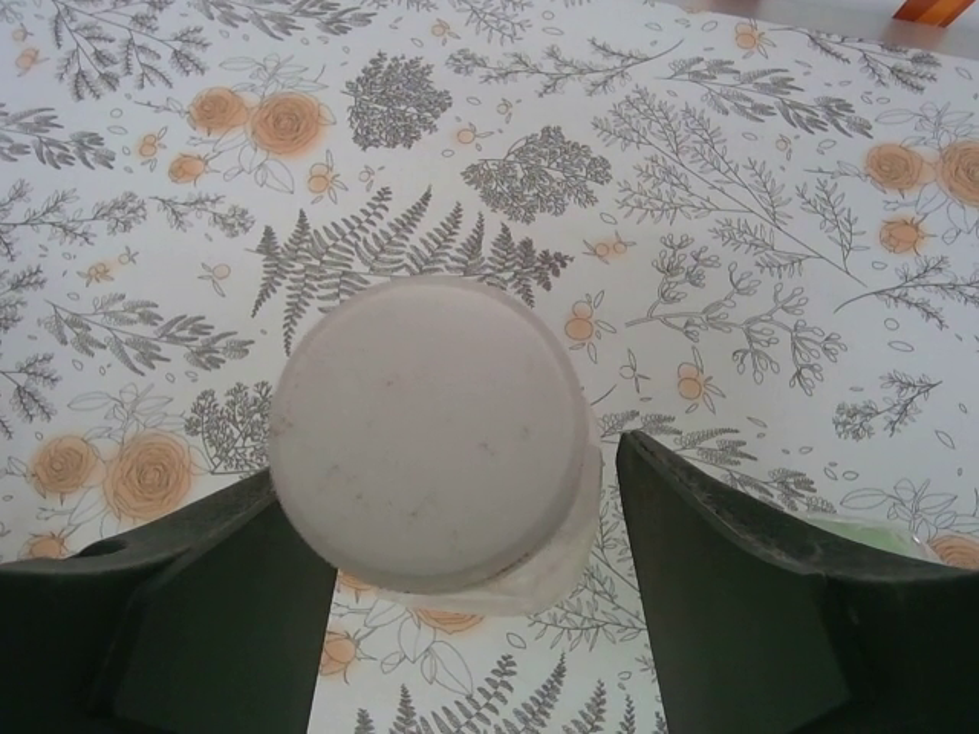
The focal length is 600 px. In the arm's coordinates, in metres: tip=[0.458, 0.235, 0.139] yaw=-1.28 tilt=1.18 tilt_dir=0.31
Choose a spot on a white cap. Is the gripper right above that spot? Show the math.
White cap: at (430, 431)
Spot straight below the gripper: (485, 441)
Error right in the picture ~ -0.002 m
Error up in the picture ~ -0.013 m
Picture right, in the arm's axes = (cos(yaw), sin(yaw)) = (cos(-1.28), sin(-1.28)) = (0.287, -0.958)
Picture up, in the arm's axes = (-sin(yaw), cos(yaw)) = (0.958, 0.287)
Move = error right * picture right + error up * picture up = -0.002 * (0.287, -0.958) + (-0.013) * (0.958, 0.287) = (-0.013, -0.002) m
Goal = tip + move = (0.458, 0.235) + (-0.013, -0.002) = (0.445, 0.233) m
Distance to move = sqrt((-0.013)**2 + (-0.002)**2) = 0.013 m
Lined up (within 0.02 m)? 0.013 < 0.02, so yes
